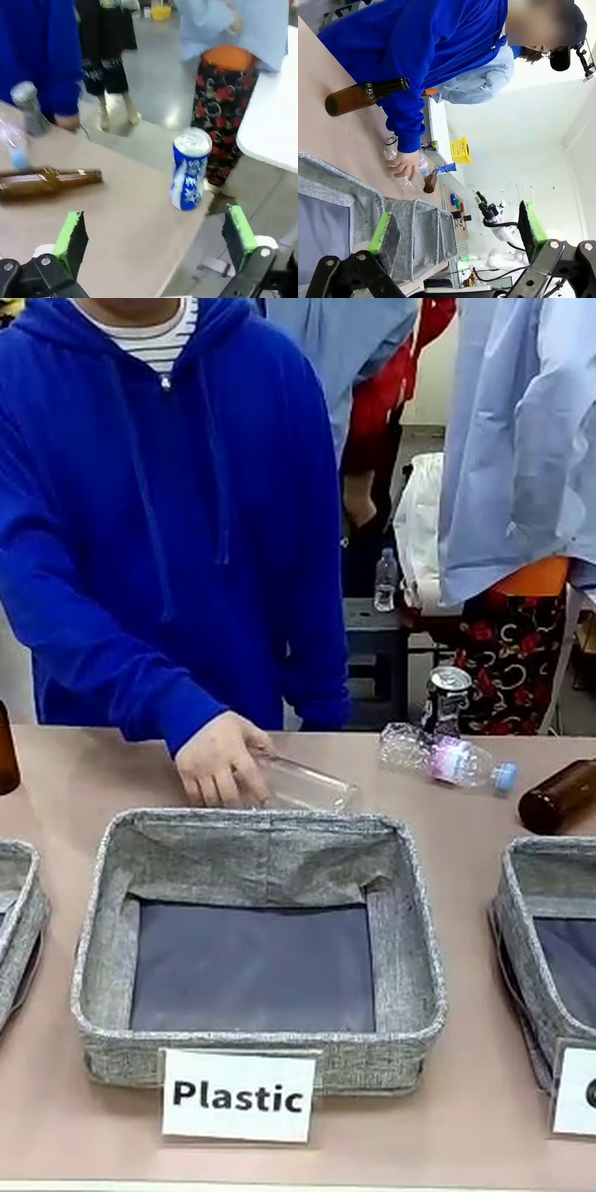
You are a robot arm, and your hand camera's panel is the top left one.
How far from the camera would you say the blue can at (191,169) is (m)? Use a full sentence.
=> The distance from the camera to the blue can at (191,169) is 0.348m.
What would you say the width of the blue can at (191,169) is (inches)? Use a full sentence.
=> The blue can at (191,169) is roughly 1.8in across.
